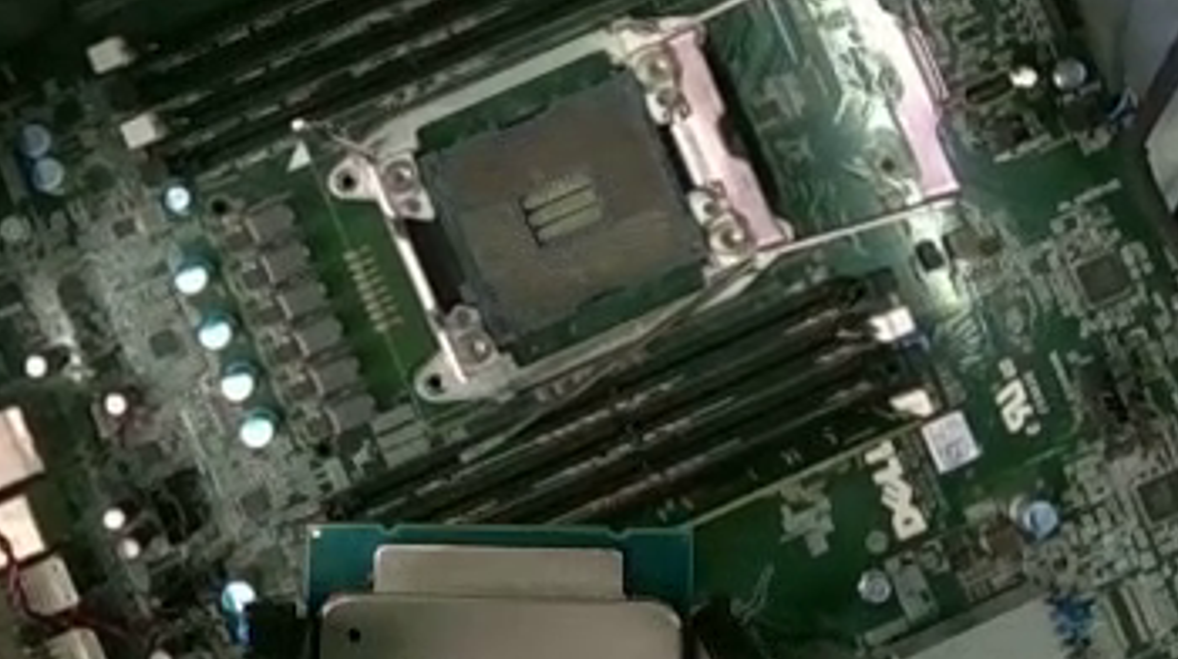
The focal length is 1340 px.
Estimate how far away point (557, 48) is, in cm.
33.8
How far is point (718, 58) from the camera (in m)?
0.340
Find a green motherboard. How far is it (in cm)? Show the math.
Location: (644, 173)
Opposite edges: (81, 592), (1143, 225)
Size in the image = sqrt((1143 - 81)**2 + (592 - 225)**2) = 1124 px
Real size ~ 28.5 cm
Depth = focal length * real size / size in the image = 1340 * 28.5 / 1124 = 34.0 cm
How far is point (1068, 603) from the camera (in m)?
0.336
